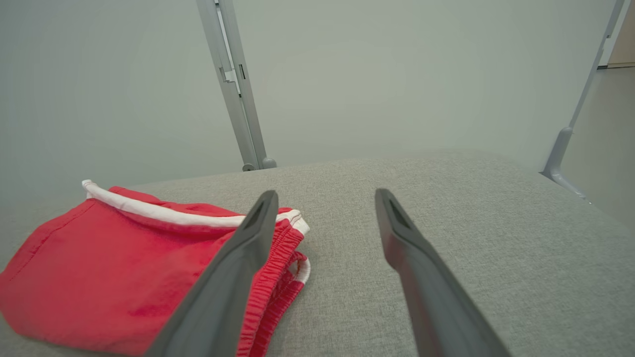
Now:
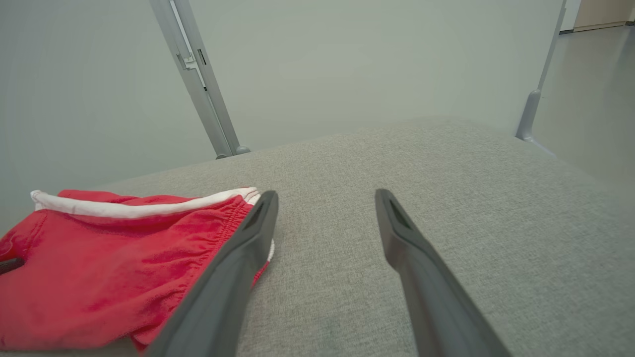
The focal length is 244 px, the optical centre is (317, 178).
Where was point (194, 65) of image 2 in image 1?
[234, 79]
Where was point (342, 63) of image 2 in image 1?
[374, 87]
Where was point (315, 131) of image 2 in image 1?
[341, 149]
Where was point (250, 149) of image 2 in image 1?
[276, 162]
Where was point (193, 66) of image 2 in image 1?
[232, 79]
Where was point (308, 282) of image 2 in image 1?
[340, 309]
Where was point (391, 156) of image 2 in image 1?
[422, 187]
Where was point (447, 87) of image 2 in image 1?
[476, 117]
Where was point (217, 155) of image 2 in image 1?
[244, 165]
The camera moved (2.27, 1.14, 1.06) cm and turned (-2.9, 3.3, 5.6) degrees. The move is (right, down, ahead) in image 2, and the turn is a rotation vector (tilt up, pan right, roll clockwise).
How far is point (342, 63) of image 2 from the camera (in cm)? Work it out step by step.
In image 1: (374, 87)
Lens distortion: small
Without the rotation = (374, 87) rotated by (2.9, -3.3, -5.6) degrees = (351, 69)
Shift in x = 351 − 342 = 9 px, too small to triangulate
Depth ≈ 62.9 cm
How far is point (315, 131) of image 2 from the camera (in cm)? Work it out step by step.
In image 1: (341, 149)
Lens distortion: small
Without the rotation = (341, 149) rotated by (2.9, -3.3, -5.6) degrees = (323, 135)
Shift in x = 323 − 315 = 8 px, too small to triangulate
Depth ≈ 71.7 cm
